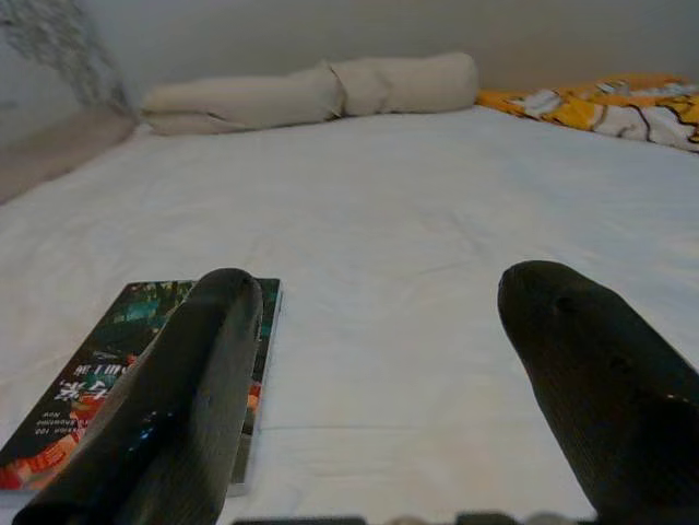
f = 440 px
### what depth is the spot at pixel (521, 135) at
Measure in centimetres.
85.4 cm.

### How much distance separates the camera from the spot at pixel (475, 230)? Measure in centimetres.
50.2 cm.

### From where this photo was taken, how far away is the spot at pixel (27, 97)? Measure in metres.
0.866 m.

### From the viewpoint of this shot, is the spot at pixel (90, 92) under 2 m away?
Yes.

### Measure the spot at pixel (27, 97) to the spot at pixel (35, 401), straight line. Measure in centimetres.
81.7 cm.

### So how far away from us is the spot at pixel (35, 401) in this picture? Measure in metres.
0.301 m.

